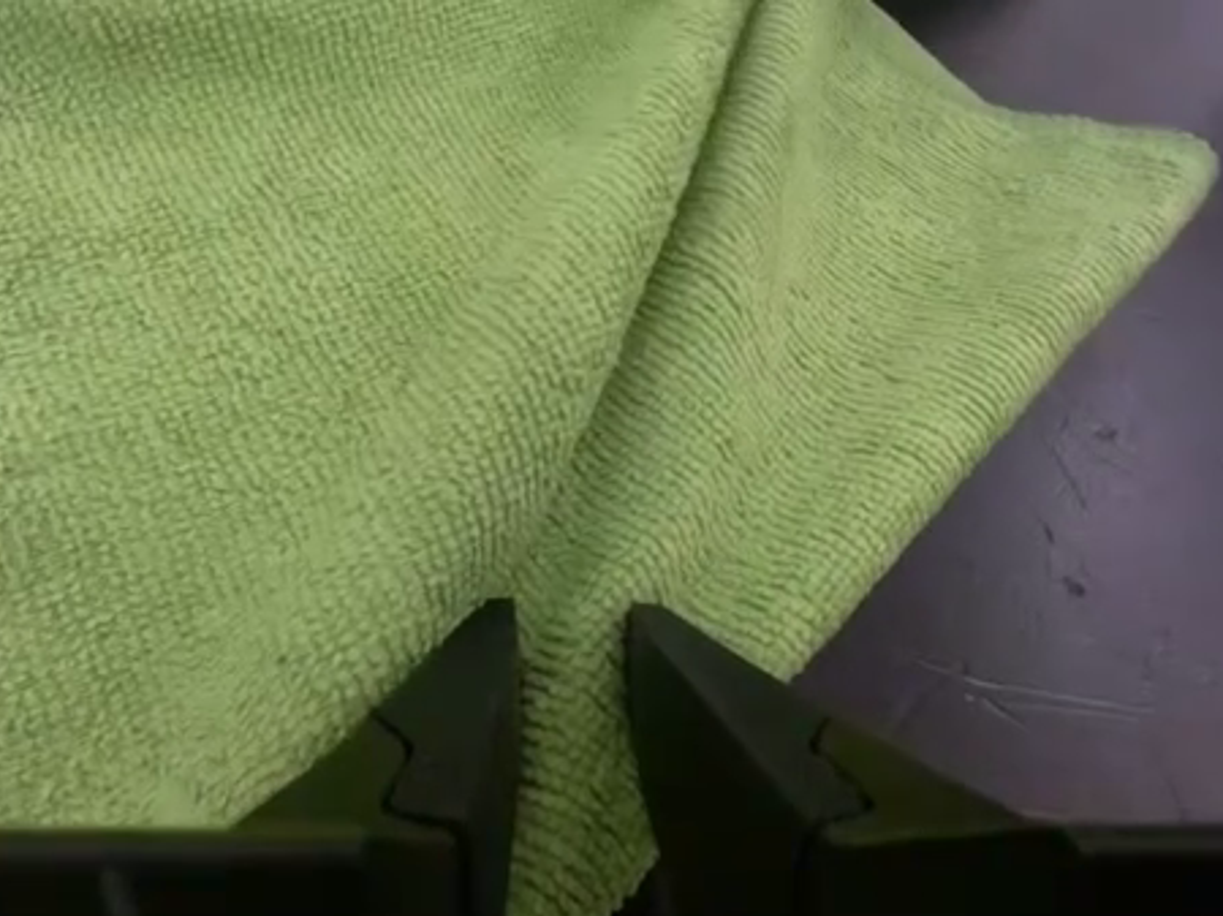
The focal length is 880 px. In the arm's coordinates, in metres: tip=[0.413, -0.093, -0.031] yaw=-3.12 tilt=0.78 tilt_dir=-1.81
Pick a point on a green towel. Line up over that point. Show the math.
Green towel: at (205, 330)
Spot straight below the gripper: (575, 650)
Error right in the picture ≈ -0.049 m
Error up in the picture ≈ 0.044 m
Picture right, in the arm's axes = (cos(yaw), sin(yaw)) = (cos(-3.12), sin(-3.12)) = (-1.000, -0.022)
Picture up, in the arm's axes = (-sin(yaw), cos(yaw)) = (0.022, -1.000)
Move = error right * picture right + error up * picture up = -0.049 * (-1.000, -0.022) + 0.044 * (0.022, -1.000) = (0.050, -0.043) m
Target = tip + move = (0.413, -0.093) + (0.050, -0.043) = (0.463, -0.136) m
Distance to move = sqrt(0.050^2 + (-0.043)^2) = 0.066 m
Lined up already (within 0.02 m)? 0.066 >= 0.02, so no
